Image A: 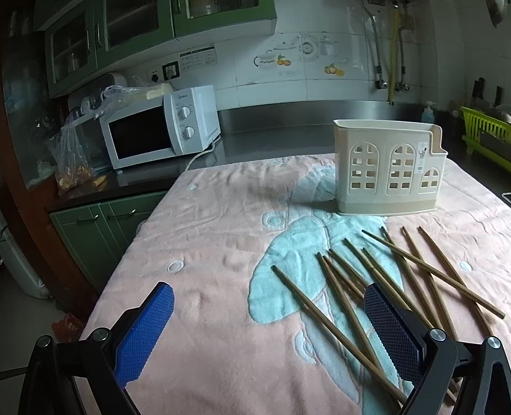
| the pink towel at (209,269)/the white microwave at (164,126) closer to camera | The pink towel |
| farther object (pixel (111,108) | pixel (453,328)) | Pixel (111,108) |
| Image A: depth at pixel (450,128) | 773 mm |
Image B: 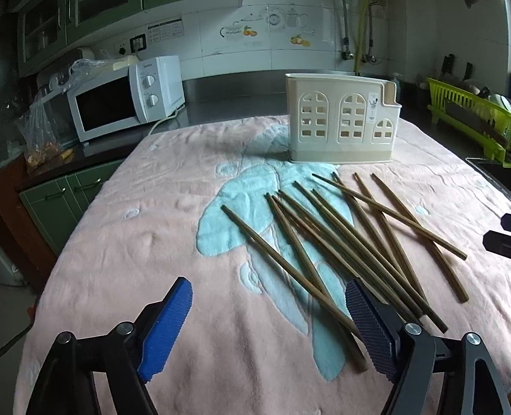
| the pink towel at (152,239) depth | 260 mm |
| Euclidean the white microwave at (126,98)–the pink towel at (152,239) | 719 mm |
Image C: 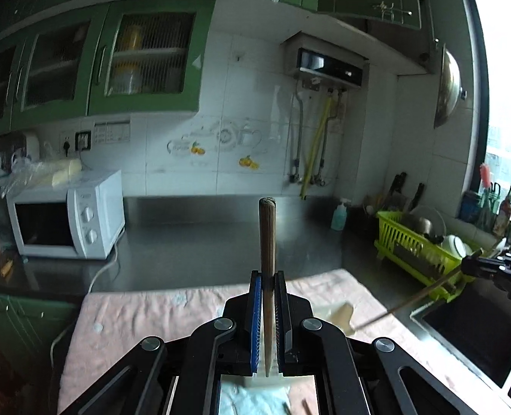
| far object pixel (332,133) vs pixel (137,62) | Pixel (332,133) |
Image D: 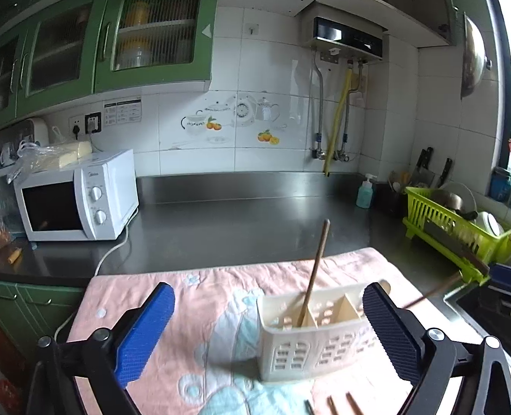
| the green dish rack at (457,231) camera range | 528 mm |
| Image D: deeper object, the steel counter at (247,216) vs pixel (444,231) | The steel counter at (247,216) |
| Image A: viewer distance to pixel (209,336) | 209 mm |
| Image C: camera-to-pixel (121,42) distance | 527 mm |
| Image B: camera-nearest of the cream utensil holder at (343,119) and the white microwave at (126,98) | The cream utensil holder |
